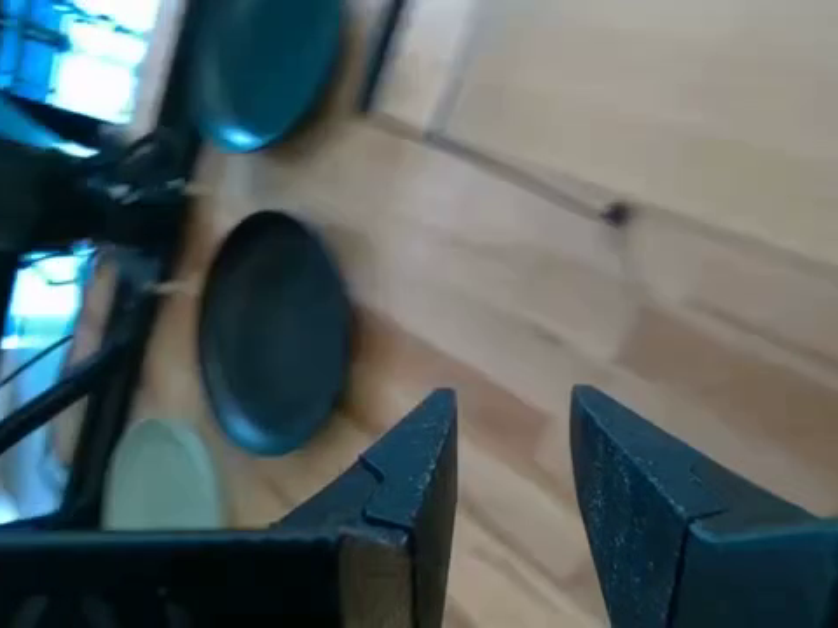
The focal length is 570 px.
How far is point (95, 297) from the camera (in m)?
0.695
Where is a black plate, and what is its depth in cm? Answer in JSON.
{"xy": [273, 323], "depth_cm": 48.1}
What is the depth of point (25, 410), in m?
0.556
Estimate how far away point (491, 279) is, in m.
0.361
